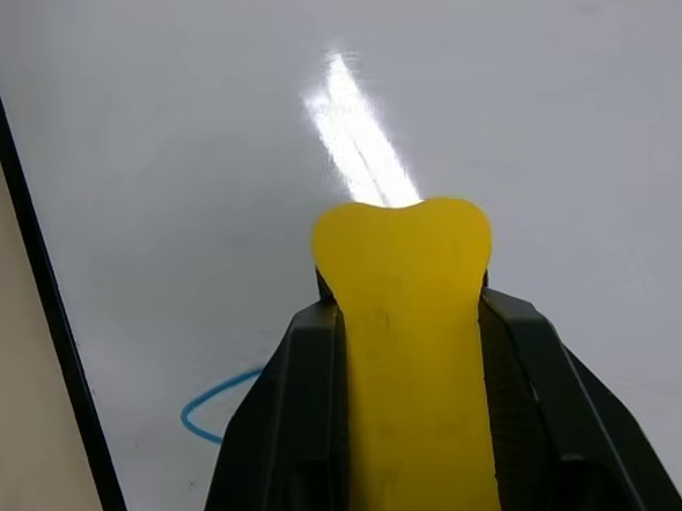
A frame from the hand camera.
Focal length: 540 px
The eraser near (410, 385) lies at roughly 8.4 cm from the camera.
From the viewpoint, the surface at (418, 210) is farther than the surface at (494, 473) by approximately 2.5 cm.
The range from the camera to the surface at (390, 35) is 18.1 cm.
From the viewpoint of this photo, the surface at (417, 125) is 17.1 cm away.
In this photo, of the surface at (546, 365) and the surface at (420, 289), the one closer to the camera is the surface at (546, 365).
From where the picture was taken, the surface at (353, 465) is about 7.9 cm away.
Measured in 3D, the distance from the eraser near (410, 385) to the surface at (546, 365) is 2.2 cm.
